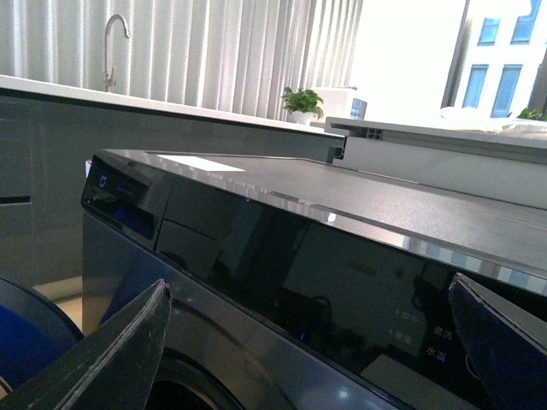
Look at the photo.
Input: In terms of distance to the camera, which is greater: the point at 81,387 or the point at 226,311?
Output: The point at 226,311
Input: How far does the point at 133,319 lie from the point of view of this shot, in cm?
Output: 8.0cm
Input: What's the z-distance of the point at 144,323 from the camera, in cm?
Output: 8.4cm
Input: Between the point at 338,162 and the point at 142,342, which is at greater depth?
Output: The point at 338,162
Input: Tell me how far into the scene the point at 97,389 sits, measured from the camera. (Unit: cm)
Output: 6.8cm
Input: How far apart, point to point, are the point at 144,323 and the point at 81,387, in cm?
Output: 2.2cm
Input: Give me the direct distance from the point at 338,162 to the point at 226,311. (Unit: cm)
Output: 58.8cm
